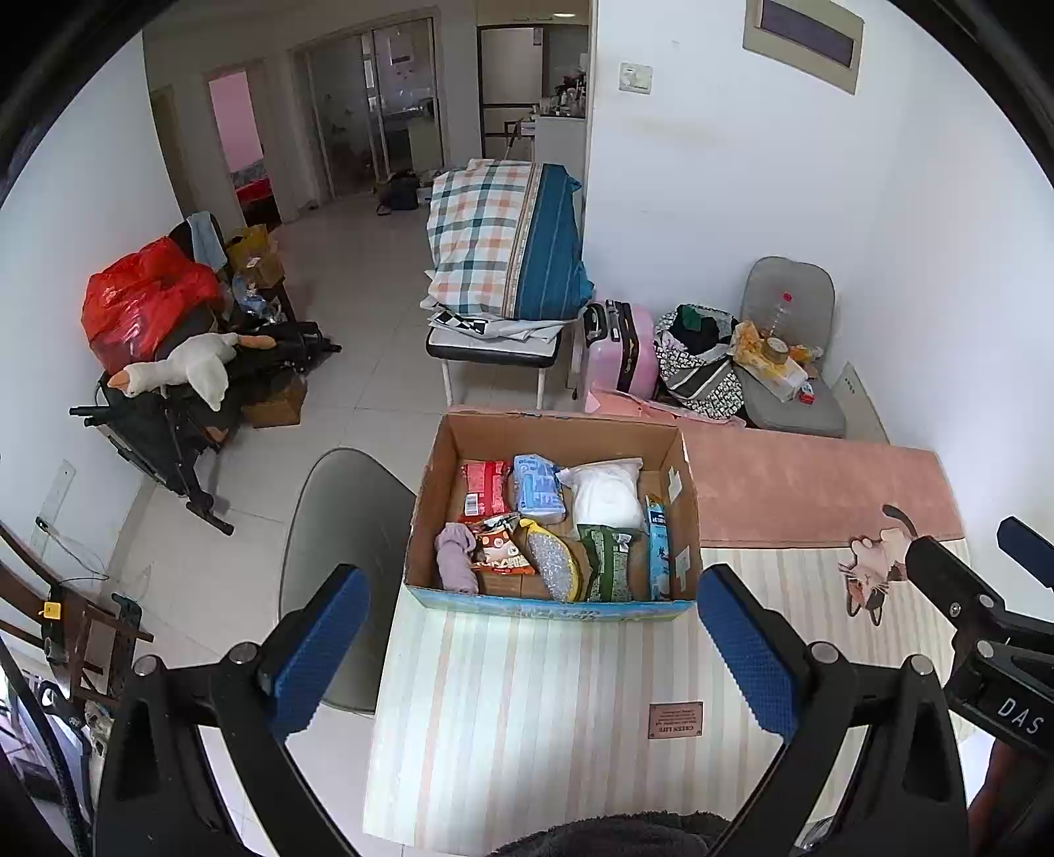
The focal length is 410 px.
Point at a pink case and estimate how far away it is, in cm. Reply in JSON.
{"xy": [620, 331], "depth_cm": 122.4}
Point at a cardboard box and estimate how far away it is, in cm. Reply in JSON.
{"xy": [280, 409], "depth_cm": 159.8}
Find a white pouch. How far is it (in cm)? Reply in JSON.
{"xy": [605, 486], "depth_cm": 55.3}
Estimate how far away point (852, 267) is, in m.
1.016
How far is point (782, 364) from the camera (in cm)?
114.1
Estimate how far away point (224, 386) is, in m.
1.199
